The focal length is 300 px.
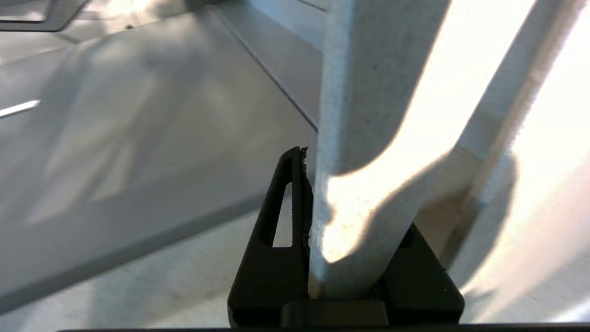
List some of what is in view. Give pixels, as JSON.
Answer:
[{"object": "cutting board", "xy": [364, 139]}]

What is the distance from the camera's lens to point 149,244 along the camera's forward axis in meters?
0.213

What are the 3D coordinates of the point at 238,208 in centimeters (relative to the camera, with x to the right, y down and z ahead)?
(-4.3, 3.2, 22.5)

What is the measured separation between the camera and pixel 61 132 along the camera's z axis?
0.363 meters

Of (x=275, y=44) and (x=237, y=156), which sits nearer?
(x=237, y=156)

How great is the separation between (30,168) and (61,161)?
0.034 metres

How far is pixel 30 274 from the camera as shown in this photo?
20.7 cm

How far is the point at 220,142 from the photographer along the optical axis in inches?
11.43

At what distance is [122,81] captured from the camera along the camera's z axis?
459 millimetres

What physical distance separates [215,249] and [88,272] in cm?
10.8

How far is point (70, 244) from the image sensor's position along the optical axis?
0.222 metres

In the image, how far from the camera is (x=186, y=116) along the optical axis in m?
0.340

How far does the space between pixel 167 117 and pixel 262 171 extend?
16.6 centimetres

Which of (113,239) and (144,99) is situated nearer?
(113,239)

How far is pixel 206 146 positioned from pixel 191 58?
10.37 inches

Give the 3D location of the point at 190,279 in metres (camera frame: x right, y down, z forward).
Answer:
(-0.053, 0.058, 0.152)

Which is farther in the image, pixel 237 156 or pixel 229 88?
pixel 229 88

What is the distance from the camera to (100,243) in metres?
0.218
